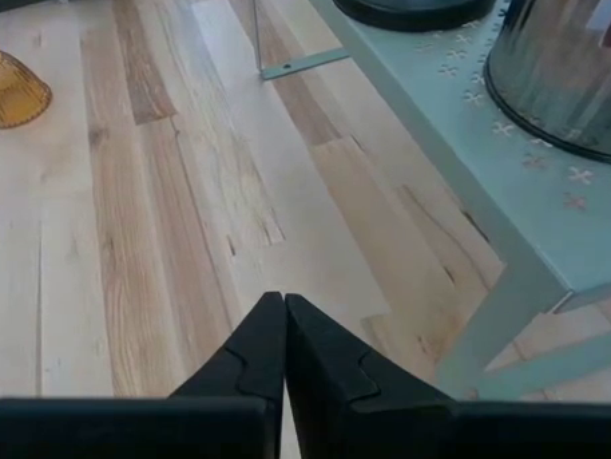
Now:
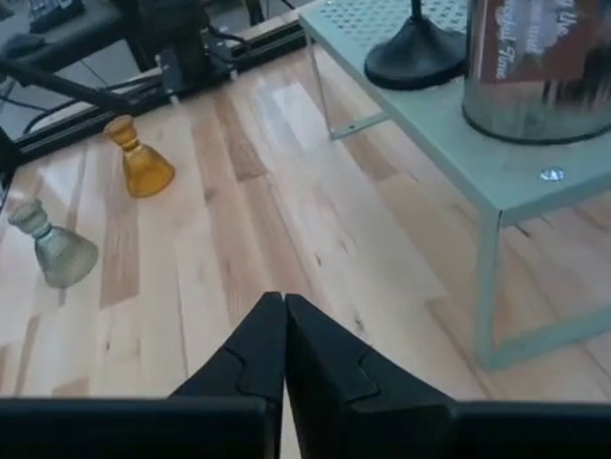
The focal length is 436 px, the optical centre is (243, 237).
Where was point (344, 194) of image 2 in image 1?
[271, 157]
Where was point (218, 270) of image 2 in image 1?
[97, 248]
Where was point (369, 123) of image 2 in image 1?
[311, 65]
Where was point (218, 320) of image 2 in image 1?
[90, 321]
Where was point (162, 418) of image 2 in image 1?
on the gripper
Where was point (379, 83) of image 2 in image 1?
[354, 13]
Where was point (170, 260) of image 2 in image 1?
[32, 225]
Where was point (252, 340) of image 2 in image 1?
on the gripper
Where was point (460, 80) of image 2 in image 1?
[483, 29]
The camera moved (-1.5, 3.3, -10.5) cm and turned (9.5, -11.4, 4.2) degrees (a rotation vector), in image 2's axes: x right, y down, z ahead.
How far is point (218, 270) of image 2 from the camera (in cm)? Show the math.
Match in image 1: (97, 248)
Lens distortion: small
With the camera's turn undone = (97, 248) rotated by (-9.5, 11.4, -4.2) degrees = (191, 327)
Disparity in y = 327 − 270 = 57 px
Pixels from centre = 327 − 237 = 90 px
Depth = (focal length × move down − pixels from centre × move ahead) ÷ disparity = (436 × 3.3 − 90 × (-10.5)) ÷ 57 = (1438.8 − (-945)) ÷ 57 = 2383.8 ÷ 57 = 41.8 cm
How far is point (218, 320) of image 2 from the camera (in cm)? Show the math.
Match in image 1: (90, 321)
Lens distortion: small
With the camera's turn undone = (90, 321) rotated by (-9.5, 11.4, -4.2) degrees = (186, 401)
Disparity in y = 401 − 320 = 81 px
Pixels from centre = 401 − 237 = 164 px
Depth = (focal length × move down − pixels from centre × move ahead) ÷ disparity = (436 × 3.3 − 164 × (-10.5)) ÷ 81 = (1438.8 − (-1722)) ÷ 81 = 3160.8 ÷ 81 = 39.0 cm
